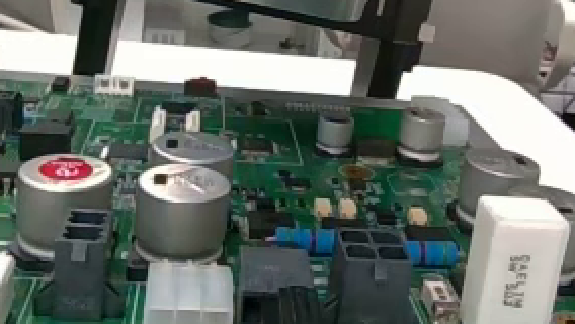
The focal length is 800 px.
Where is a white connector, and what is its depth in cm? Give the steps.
Location: (187, 308)
Opposite edges: (144, 308), (233, 312)
Apparent span = sqrt((233 - 144)**2 + (312 - 308)**2) = 89 px
Physical span ~ 1.4 cm
Depth = focal length * physical span / apparent span = 800 * 1.4 / 89 = 12.6 cm
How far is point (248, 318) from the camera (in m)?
0.136
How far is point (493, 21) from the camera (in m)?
1.744
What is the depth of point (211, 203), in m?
0.156
